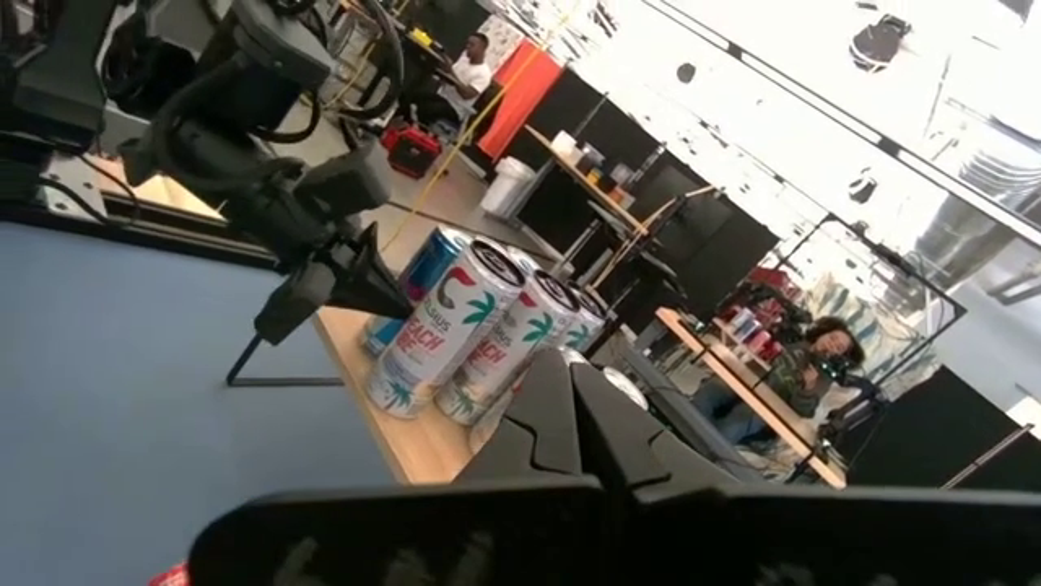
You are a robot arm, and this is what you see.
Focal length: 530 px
To pick up the tall can near (x=457, y=314), how wide is it across? In millimeters, please. No need to be exact. Number only.
54
What is the longest dimension of the tall can near (x=457, y=314)? In millimeters, please. No need to be exact. Number only.
163
How far away does the tall can near (x=457, y=314) sit from the point where this was shot? In millimeters, please. No need to be exact. Number only.
406
